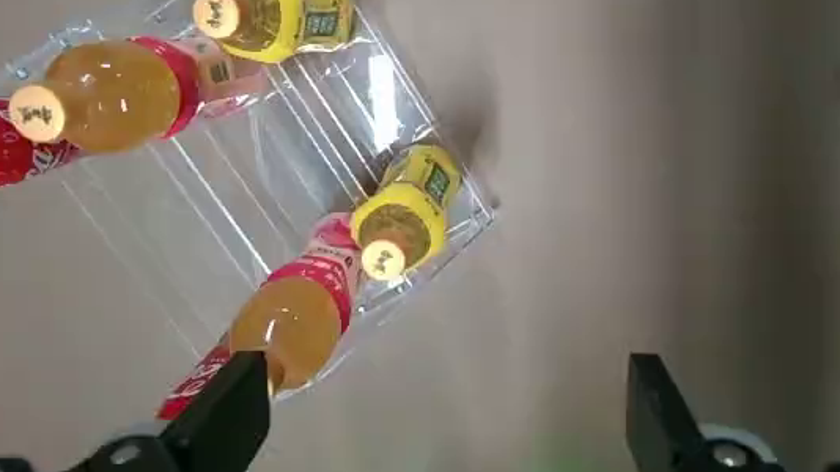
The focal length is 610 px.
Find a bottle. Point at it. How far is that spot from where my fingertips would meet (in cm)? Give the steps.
Where the fingertips would meet: at (451, 362), depth ~ 15.6 cm
Bottle: at (398, 227), depth ~ 41.2 cm
Forward = object depth - fingertip depth = 41.2 - 15.6 = 25.6 cm
Right of the fingertips ~ -4.9 cm
Down from the fingertips ~ -0.8 cm
Distance = sqrt(forward**2 + right**2 + down**2) = sqrt(25.6**2 + (-4.9)**2 + (-0.8)**2) = 26.1 cm
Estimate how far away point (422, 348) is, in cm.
64.6
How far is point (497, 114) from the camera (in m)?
0.583
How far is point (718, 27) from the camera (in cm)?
55.5
